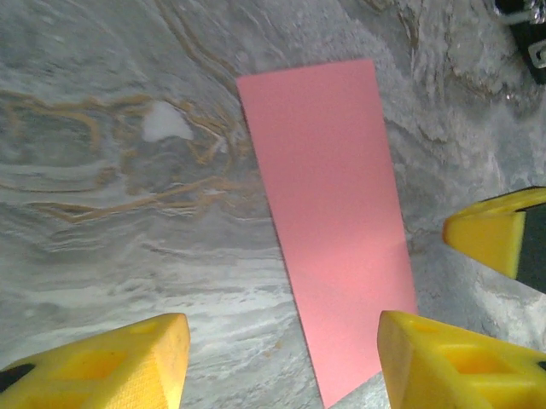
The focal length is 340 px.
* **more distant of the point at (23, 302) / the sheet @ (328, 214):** The sheet @ (328, 214).
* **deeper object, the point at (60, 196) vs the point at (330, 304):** The point at (330, 304).
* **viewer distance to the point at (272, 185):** 0.18 meters.
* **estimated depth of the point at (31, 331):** 0.12 meters.
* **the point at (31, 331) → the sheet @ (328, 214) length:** 0.15 meters.
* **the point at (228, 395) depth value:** 0.17 meters.
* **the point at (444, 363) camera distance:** 0.06 meters.
